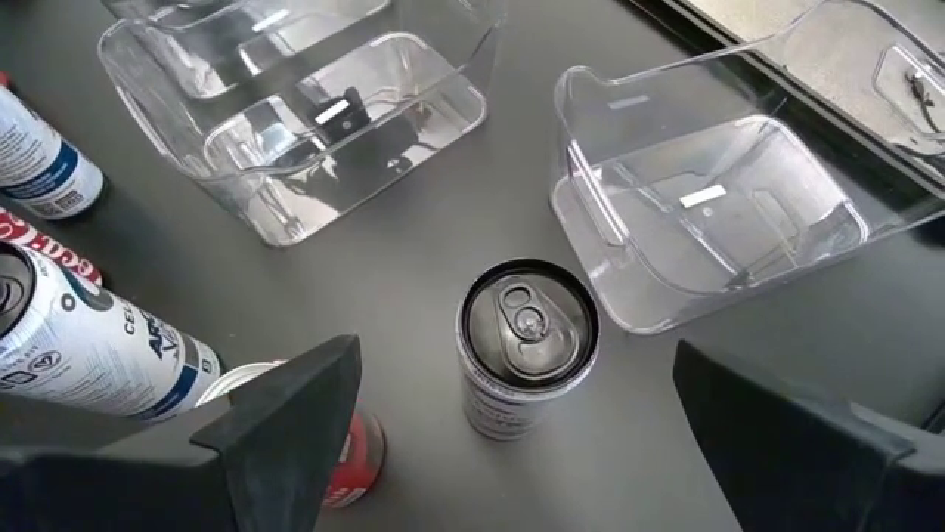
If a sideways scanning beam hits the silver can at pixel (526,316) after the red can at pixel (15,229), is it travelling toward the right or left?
Right
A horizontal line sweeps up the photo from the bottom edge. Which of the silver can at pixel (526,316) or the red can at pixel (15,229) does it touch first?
The silver can
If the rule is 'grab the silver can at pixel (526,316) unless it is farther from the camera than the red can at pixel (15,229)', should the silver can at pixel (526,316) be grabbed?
Yes
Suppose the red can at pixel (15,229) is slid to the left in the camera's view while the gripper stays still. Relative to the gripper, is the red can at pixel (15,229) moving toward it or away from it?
Away from it
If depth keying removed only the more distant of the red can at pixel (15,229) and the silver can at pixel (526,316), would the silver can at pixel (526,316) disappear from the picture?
No
